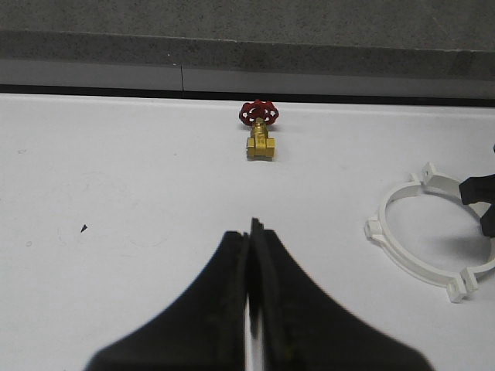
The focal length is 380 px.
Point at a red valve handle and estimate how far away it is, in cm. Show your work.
Location: (255, 110)
Opposite edges: (239, 113), (277, 111)
Span in pixels = √((277 − 239)² + (113 − 111)²) = 38 px
Real span ≈ 5.1 cm
Distance = focal length × real span ÷ span in pixels = 380 × 5.1 ÷ 38 = 51.0 cm
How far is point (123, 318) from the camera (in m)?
0.333
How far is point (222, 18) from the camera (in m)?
0.527
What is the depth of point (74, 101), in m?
0.536
